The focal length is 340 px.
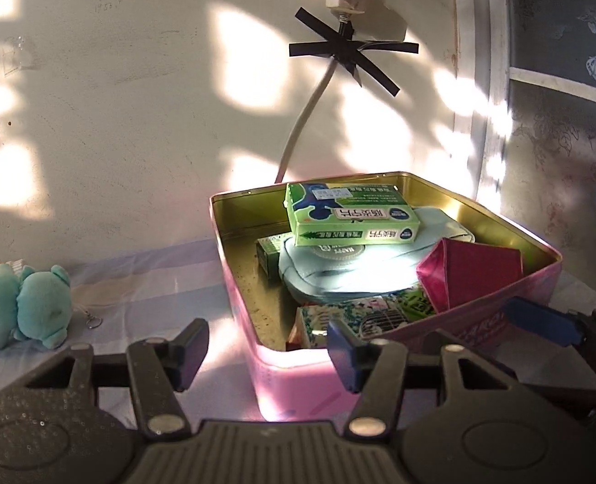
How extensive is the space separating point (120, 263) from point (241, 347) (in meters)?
0.244

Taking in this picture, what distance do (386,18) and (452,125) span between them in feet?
0.824

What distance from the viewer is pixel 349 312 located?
247 mm

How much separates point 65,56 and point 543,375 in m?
0.612

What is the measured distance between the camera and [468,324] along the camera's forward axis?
0.734ft

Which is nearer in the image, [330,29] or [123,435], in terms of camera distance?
[123,435]

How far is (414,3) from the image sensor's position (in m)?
0.453

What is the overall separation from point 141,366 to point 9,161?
0.430 metres

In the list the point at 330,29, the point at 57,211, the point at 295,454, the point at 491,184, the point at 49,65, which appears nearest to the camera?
the point at 295,454

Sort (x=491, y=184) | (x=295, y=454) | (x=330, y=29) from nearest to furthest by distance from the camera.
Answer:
(x=295, y=454) → (x=330, y=29) → (x=491, y=184)

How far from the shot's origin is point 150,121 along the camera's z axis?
0.386 meters

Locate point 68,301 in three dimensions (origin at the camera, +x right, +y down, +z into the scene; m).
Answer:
(-0.230, 0.061, 0.285)

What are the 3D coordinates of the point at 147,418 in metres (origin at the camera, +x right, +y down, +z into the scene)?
(-0.030, 0.036, 0.058)

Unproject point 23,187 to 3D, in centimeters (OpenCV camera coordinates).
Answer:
(-36.1, -7.6, 34.0)

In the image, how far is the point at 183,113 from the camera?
400mm

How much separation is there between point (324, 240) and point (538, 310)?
20.5cm

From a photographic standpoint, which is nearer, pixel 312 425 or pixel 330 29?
pixel 312 425

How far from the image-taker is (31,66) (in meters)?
0.281

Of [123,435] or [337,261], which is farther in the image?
[337,261]

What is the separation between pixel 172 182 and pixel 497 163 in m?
0.581

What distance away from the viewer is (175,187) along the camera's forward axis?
0.439 meters

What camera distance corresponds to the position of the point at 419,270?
30.4 cm

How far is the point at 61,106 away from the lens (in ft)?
1.062
